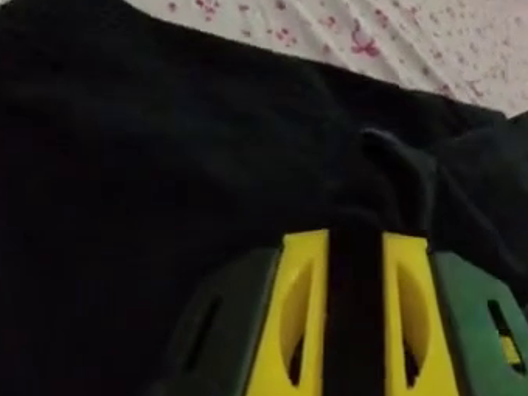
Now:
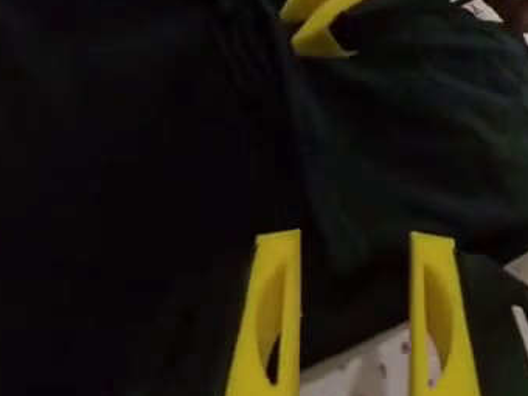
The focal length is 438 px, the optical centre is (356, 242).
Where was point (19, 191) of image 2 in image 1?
out of view
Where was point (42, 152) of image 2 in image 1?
out of view
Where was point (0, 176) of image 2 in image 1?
out of view
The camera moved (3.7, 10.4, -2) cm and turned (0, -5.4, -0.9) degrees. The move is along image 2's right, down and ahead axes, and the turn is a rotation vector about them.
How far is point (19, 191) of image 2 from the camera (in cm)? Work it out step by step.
Match in image 1: out of view, so can't triangulate
Estimated depth ≈ 13.6 cm
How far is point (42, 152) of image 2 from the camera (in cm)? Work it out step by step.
Match in image 1: out of view, so can't triangulate
Estimated depth ≈ 14.4 cm
